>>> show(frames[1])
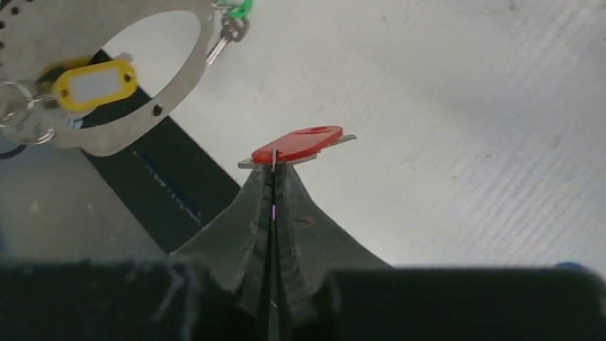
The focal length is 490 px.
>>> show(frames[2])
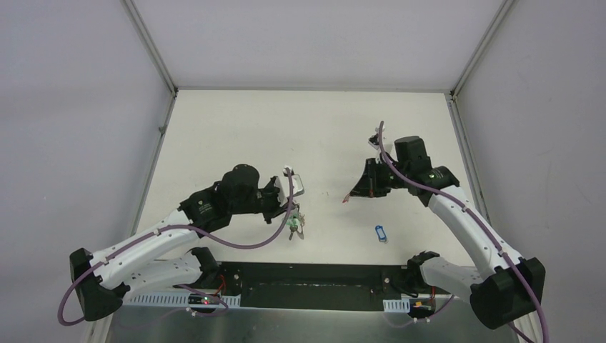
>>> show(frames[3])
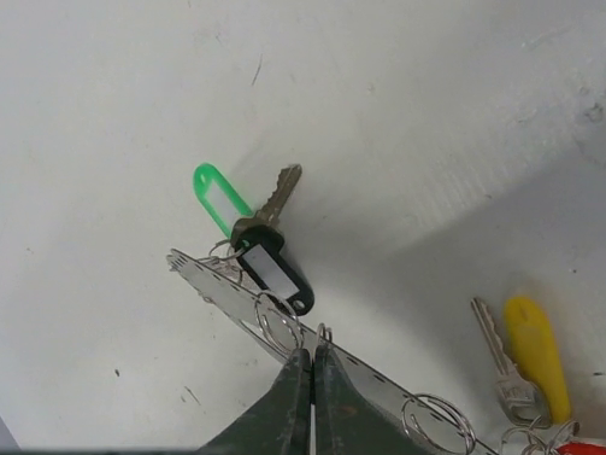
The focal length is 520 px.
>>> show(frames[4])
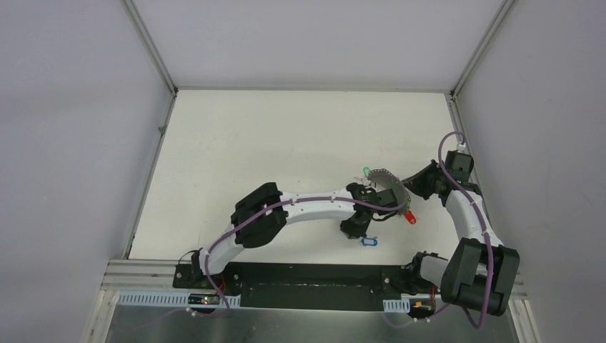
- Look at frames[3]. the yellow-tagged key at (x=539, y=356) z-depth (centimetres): 18.2
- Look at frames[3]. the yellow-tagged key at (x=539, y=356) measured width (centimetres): 1.5
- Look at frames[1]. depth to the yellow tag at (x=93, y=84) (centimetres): 25.6
